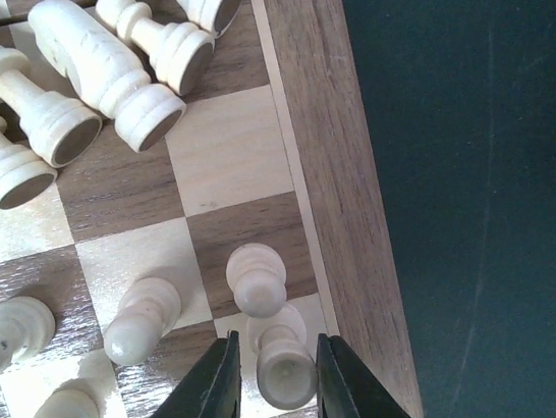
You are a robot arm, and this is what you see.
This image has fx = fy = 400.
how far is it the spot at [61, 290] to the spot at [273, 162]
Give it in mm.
67 millimeters
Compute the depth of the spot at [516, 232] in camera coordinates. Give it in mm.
145 millimeters
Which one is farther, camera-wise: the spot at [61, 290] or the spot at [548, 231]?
The spot at [548, 231]
